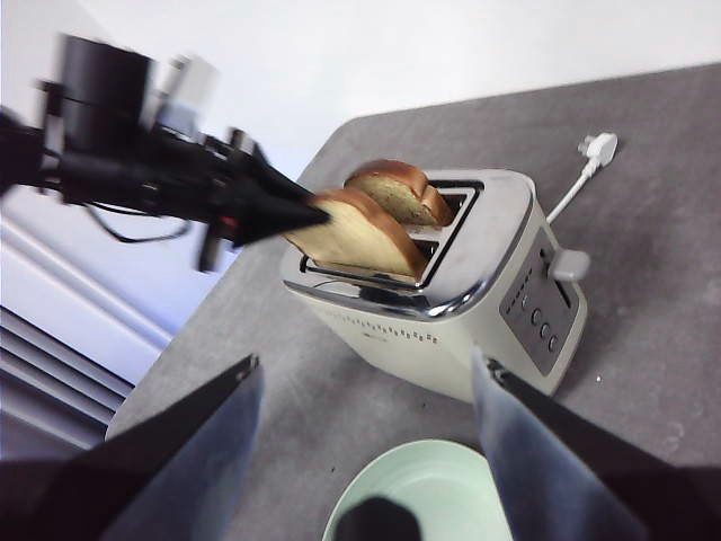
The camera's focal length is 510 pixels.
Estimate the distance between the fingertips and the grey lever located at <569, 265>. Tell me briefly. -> roughly 30.9 cm
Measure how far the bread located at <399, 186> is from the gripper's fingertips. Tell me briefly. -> The gap is 32.7 cm.
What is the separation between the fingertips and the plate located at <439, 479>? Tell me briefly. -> Distance is 38.8 cm.
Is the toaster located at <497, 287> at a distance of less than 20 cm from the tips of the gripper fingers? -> No.
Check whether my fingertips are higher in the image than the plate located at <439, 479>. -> Yes.
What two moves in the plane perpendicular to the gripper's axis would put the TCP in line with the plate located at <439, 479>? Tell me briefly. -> Shift 6.6 cm right and 28.3 cm down.
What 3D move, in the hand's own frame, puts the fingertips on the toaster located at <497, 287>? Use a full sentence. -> Move the gripper 9.4 cm right, 7.5 cm down and 22.7 cm forward.
